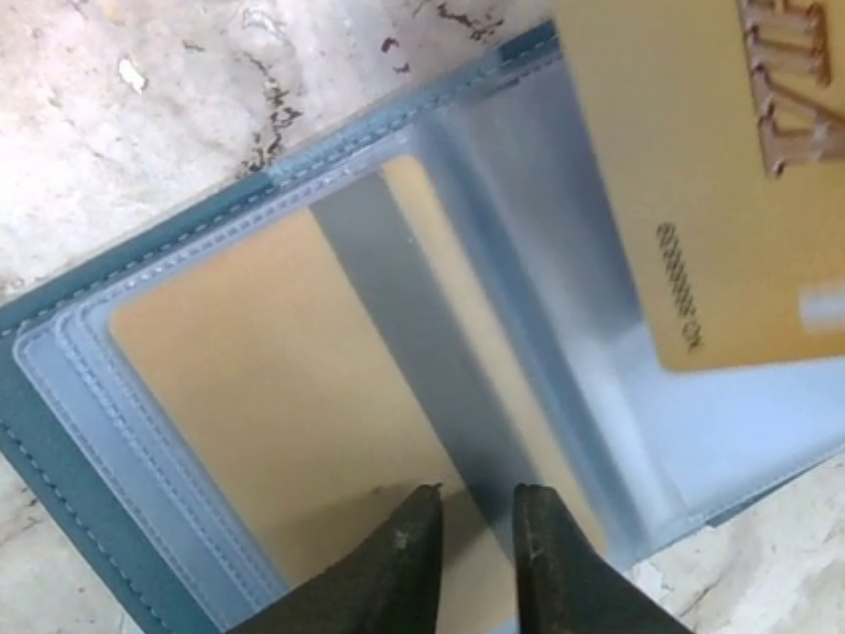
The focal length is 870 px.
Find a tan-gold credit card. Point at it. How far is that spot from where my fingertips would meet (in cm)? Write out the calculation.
Where the fingertips would meet: at (478, 503), depth ≈ 14.9 cm
Tan-gold credit card: at (321, 355), depth ≈ 14.0 cm
Forward = object depth − fingertip depth = 14.0 − 14.9 = -0.9 cm
Right of the fingertips ≈ -2.5 cm
Down from the fingertips ≈ -2.5 cm
Total distance = √(forward² + right² + down²) = √((-0.9)² + (-2.5)² + (-2.5)²) = 3.6 cm
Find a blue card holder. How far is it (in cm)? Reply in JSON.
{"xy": [684, 445], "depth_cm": 16.9}
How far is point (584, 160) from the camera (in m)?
0.15
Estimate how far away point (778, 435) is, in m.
0.17
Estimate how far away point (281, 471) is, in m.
0.14
